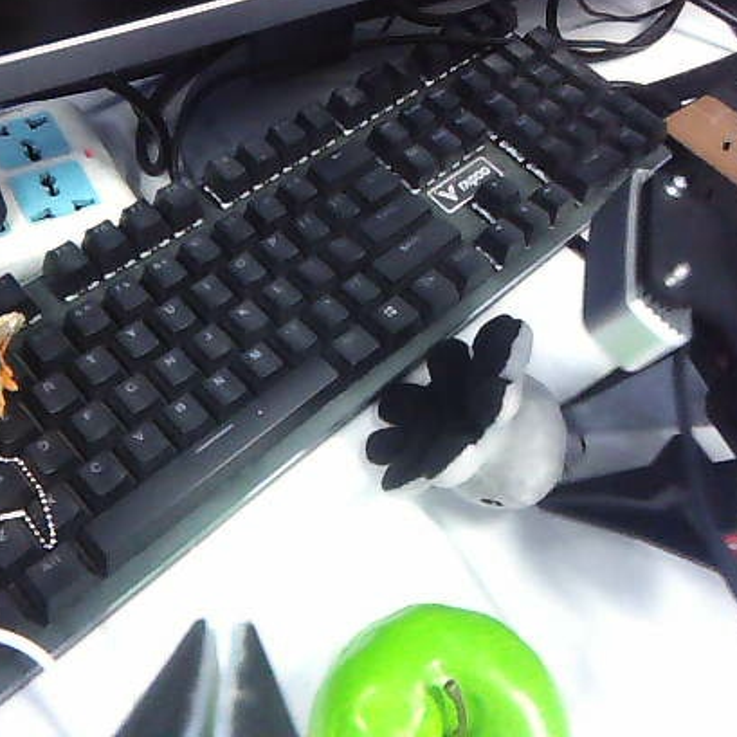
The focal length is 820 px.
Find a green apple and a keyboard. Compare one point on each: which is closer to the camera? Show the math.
Green apple: at (435, 669), depth ≈ 23.4 cm
Keyboard: at (213, 330), depth ≈ 33.6 cm
Depths: 23.4 < 33.6
Closer: green apple
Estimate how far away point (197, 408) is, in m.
0.32
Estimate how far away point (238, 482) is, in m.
0.32
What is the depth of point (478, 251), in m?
0.38
